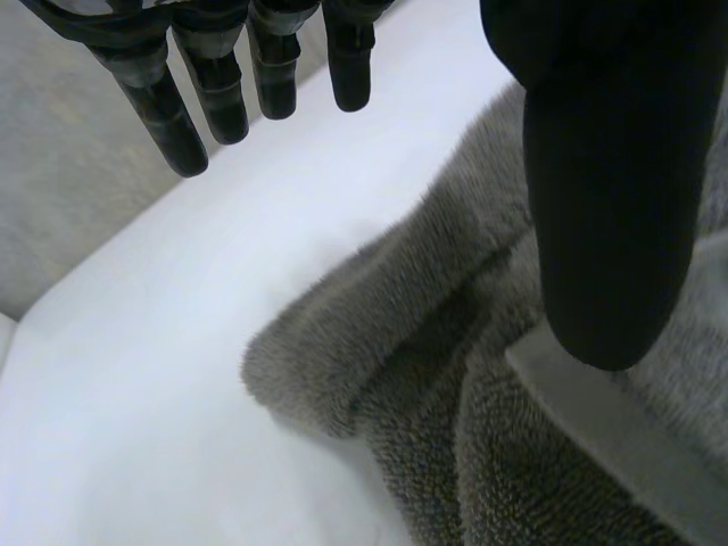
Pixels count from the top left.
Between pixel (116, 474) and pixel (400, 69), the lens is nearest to pixel (116, 474).
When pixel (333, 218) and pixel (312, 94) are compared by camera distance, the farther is pixel (312, 94).
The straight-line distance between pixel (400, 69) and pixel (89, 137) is 40 cm.
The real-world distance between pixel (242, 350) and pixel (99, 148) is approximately 43 cm.
